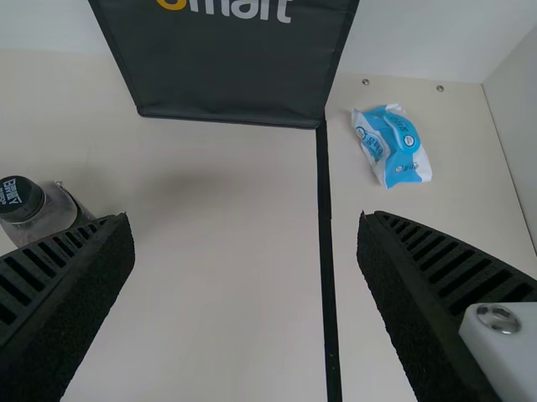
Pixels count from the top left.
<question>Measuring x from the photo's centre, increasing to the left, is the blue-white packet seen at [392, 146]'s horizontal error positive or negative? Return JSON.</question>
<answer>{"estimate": "negative"}</answer>
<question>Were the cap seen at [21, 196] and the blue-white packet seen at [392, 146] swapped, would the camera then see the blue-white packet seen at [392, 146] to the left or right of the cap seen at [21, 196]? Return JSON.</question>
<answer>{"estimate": "left"}</answer>
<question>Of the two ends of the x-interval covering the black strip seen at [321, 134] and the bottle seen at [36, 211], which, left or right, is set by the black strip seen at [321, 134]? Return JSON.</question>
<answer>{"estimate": "right"}</answer>
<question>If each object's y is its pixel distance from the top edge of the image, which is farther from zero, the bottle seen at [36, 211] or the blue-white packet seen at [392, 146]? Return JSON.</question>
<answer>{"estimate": "the bottle"}</answer>
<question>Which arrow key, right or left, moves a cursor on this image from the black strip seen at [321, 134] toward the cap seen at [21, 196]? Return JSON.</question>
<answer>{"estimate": "left"}</answer>
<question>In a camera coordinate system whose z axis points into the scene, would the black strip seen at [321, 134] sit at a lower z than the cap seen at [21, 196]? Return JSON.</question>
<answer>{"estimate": "no"}</answer>
